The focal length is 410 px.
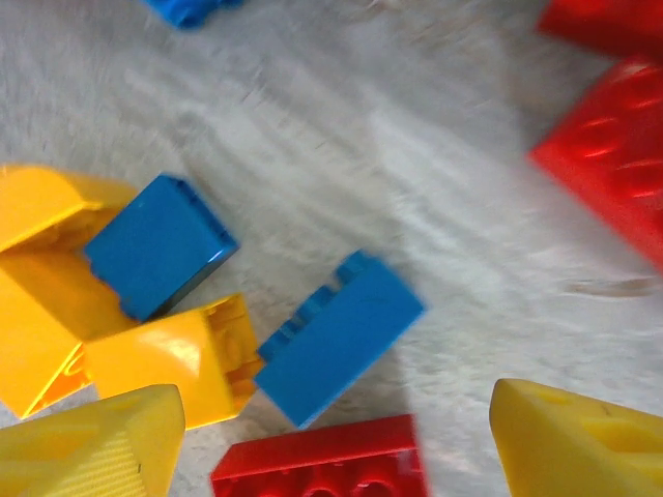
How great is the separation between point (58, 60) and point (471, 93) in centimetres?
14.6

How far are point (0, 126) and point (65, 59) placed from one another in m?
0.036

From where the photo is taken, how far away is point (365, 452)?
115 mm

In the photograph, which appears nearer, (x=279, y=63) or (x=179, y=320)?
(x=179, y=320)

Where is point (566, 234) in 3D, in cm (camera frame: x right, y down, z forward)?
(7.4, -0.5, 12.7)

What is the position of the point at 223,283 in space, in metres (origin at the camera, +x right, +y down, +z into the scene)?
(-0.038, 0.012, 0.142)

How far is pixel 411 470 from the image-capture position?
0.116 meters

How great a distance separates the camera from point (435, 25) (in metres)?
0.129

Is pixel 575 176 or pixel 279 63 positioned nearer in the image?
pixel 575 176

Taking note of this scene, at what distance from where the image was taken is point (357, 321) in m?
0.113

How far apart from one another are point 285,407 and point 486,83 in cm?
11.7

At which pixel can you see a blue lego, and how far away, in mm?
(338, 335), 113 mm

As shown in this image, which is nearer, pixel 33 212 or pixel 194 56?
pixel 33 212

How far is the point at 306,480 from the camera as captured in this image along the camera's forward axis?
121 millimetres

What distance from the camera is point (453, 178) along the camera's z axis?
130 mm

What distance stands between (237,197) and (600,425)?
11.6 cm

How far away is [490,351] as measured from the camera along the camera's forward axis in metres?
0.131

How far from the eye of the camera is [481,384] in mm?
132
